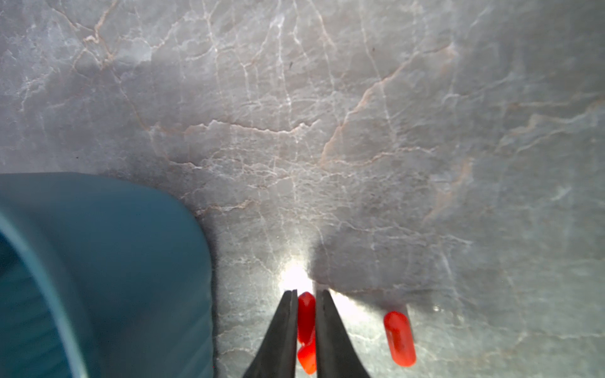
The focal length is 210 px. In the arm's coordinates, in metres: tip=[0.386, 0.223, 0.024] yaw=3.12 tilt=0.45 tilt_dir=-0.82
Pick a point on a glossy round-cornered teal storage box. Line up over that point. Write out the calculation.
Glossy round-cornered teal storage box: pixel (106, 269)
Going straight down, the gripper lands at: (304, 306)
Gap right in the image ≈ -0.054 m
Gap up in the image ≈ 0.029 m
Image right, in the arm's axes = (cos(yaw), sin(yaw)) = (cos(3.12), sin(3.12)) = (-1.000, 0.022)
Image up, in the arm's axes = (-sin(yaw), cos(yaw)) = (-0.022, -1.000)
Move = gap right × image right + gap up × image up = -0.054 × (-1.000, 0.022) + 0.029 × (-0.022, -1.000) = (0.053, -0.030) m
New position = tip + move = (0.386, 0.223) + (0.053, -0.030) = (0.439, 0.193) m
Length of the move = √(0.053² + (-0.030)²) = 0.061 m
Lined up before moving (within 0.02 m)? 0.061 ≥ 0.02, so no
